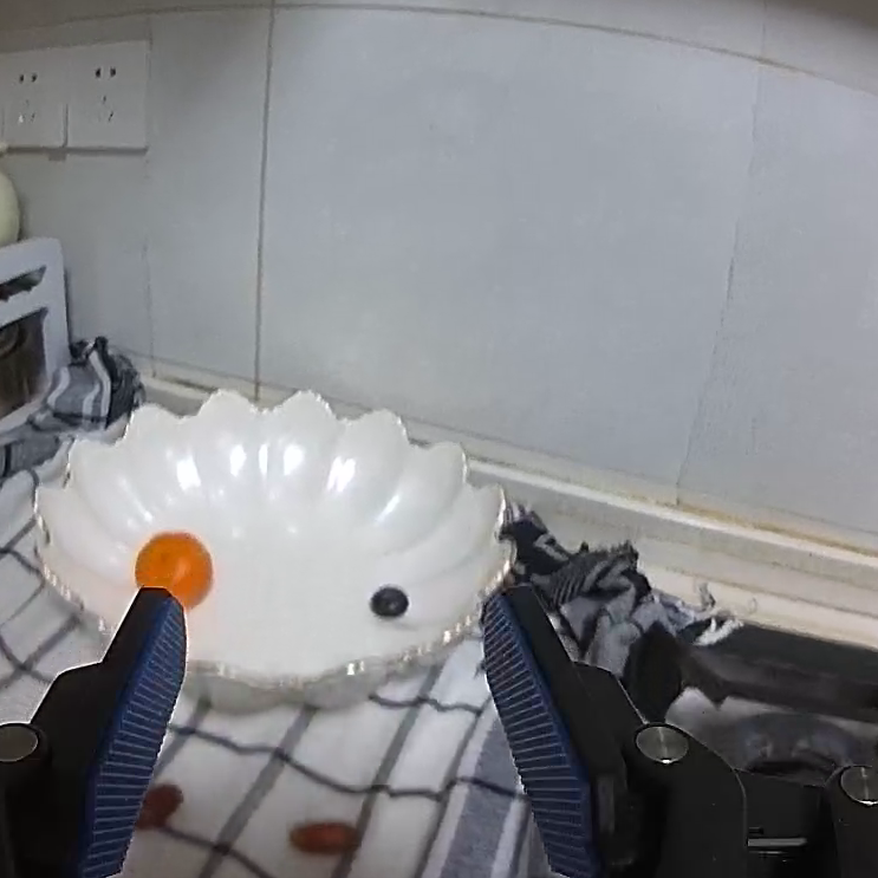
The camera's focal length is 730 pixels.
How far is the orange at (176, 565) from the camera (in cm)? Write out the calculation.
Physical size ≈ 4.6 cm
Edge pixels: (141, 548), (212, 583)
Size in pixels = √((212 - 141)² + (583 - 548)²) = 79 px
Distance from the camera = focal length × physical size / size in pixels = 730 × 4.6 / 79 = 42.5 cm
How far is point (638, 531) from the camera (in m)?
0.489
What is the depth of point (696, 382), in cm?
44.8
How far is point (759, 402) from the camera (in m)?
0.434
